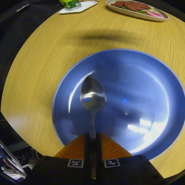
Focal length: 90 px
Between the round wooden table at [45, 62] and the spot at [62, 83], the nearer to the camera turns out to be the spot at [62, 83].
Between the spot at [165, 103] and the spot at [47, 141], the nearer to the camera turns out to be the spot at [165, 103].
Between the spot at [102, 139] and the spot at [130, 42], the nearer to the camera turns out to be the spot at [102, 139].
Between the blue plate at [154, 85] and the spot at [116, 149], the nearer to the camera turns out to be the spot at [116, 149].
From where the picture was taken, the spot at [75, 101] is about 6.0 inches away.
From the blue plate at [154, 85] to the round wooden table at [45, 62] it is 9.0 inches.
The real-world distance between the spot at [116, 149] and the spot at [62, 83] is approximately 4.9 inches.
